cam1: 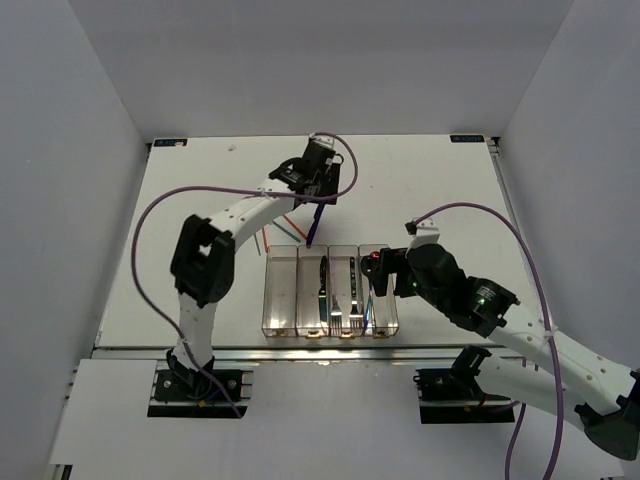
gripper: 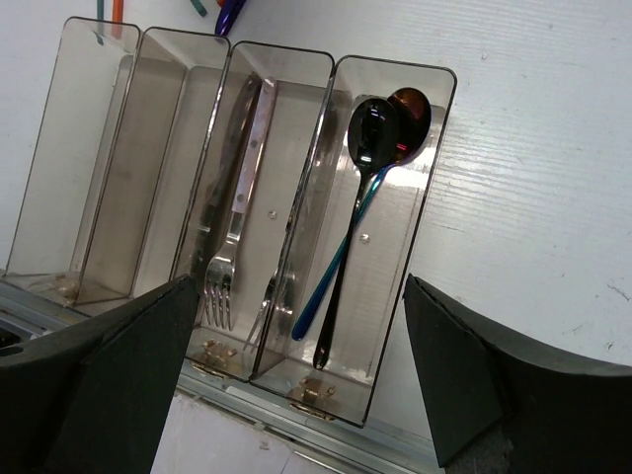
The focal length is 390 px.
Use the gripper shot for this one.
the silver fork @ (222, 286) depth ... 0.320 metres
